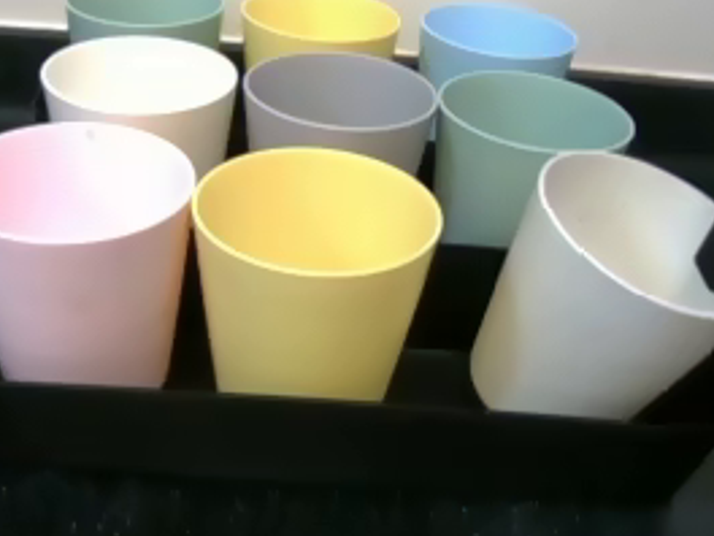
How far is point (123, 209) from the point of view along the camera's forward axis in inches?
11.85

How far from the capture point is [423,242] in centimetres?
27.1

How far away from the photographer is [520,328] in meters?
0.277

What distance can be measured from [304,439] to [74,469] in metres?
0.076

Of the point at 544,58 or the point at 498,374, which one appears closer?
the point at 498,374

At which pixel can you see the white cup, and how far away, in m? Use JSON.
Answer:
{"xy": [607, 291], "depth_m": 0.250}

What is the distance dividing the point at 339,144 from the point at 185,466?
4.93 inches

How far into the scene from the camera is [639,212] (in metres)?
0.296

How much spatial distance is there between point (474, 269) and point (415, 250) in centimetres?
6.3

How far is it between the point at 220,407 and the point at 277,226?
0.066 metres

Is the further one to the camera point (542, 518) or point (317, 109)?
point (317, 109)

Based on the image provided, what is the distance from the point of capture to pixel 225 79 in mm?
355

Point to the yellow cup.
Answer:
[315, 263]

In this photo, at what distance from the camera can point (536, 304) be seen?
268 mm

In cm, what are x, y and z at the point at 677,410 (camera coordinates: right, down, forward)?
(10.9, 4.9, 30.8)

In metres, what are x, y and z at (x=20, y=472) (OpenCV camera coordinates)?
(-0.109, 0.066, 0.276)

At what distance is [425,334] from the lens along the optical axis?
0.347m

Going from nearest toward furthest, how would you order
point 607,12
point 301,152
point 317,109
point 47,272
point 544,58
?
1. point 47,272
2. point 301,152
3. point 317,109
4. point 544,58
5. point 607,12

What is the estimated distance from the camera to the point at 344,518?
27.9 centimetres
